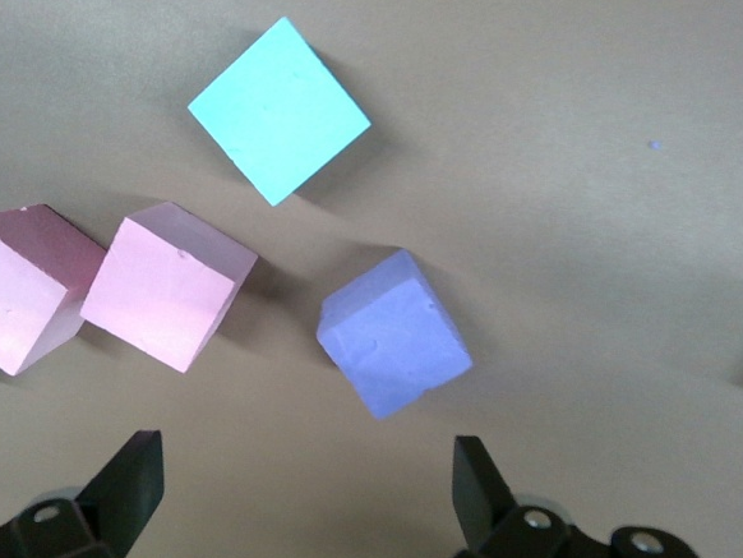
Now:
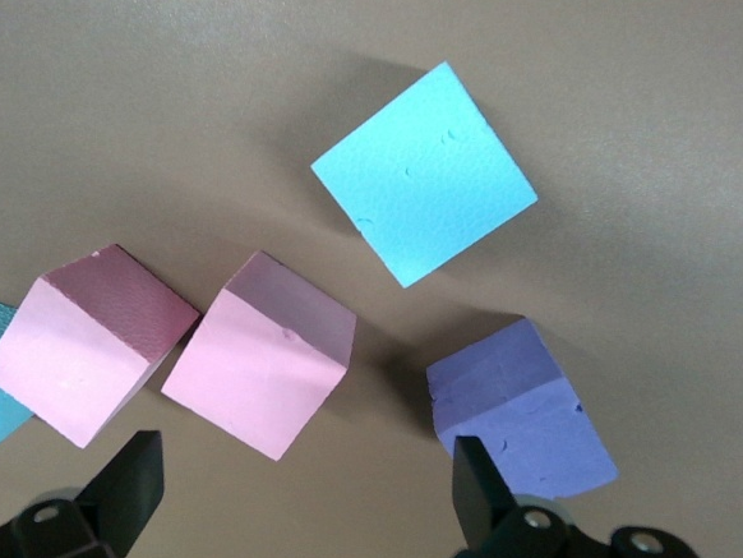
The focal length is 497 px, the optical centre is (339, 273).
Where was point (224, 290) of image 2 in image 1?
[126, 219]
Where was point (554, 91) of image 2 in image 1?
[402, 51]
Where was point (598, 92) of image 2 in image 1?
[437, 50]
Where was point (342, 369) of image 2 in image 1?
[231, 284]
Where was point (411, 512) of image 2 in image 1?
[325, 439]
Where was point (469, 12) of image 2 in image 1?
out of view
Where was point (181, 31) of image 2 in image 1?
[90, 14]
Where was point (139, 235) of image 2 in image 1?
[65, 194]
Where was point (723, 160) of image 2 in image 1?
[544, 102]
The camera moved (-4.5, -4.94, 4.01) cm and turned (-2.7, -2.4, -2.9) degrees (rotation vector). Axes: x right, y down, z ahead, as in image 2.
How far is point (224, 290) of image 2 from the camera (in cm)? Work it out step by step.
Same point in image 1: (126, 219)
Lens distortion: small
Corrected for the turn = (126, 219) rotated by (2.7, 2.4, 2.9) degrees = (152, 186)
Parallax in y = 186 - 290 = -104 px
Pixels from centre = 186 - 273 = -87 px
Depth = (focal length * move down - pixels from centre * move ahead) / parallax = (497 * (-4.94) - (-87) * 4.01) / (-104) = (-2455.18 - (-348.87)) / (-104) = -2106.31 / (-104) = 20.3 cm
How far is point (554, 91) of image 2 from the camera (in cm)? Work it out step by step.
Same point in image 1: (402, 51)
Lens distortion: small
Corrected for the turn = (402, 51) rotated by (2.7, 2.4, 2.9) degrees = (437, 25)
Parallax in x = 437 - 554 = -117 px
Pixels from centre = 437 - 339 = 98 px
Depth = (focal length * move right - pixels from centre * move ahead) / parallax = (497 * (-4.5) - 98 * 4.01) / (-117) = (-2236.5 - 392.98) / (-117) = -2629.48 / (-117) = 22.5 cm
